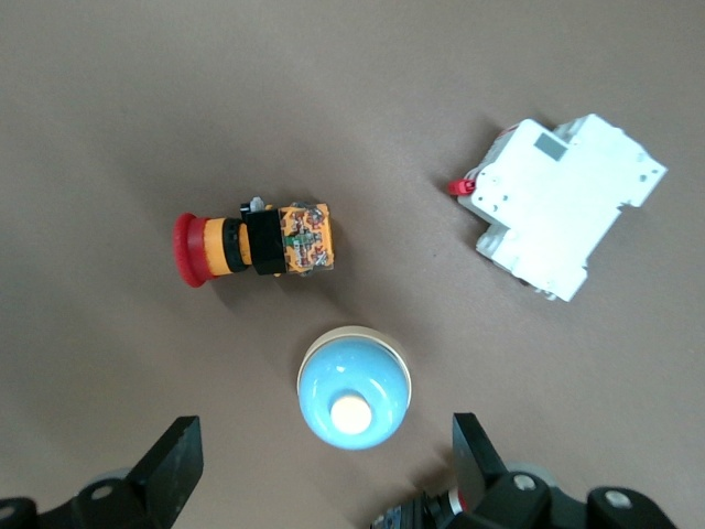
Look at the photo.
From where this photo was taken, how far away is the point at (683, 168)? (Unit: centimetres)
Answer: The camera is 22.0 centimetres from the point at (683, 168).
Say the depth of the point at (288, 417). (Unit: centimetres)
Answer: Roughly 25.3 centimetres from the viewpoint.
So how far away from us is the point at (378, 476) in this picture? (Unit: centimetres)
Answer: It's roughly 25.6 centimetres from the lens.
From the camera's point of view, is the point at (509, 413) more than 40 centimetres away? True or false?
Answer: false
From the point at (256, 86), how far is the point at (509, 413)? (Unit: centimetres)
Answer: That's roughly 23.0 centimetres.
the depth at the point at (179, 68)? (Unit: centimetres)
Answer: Depth: 22.4 centimetres.
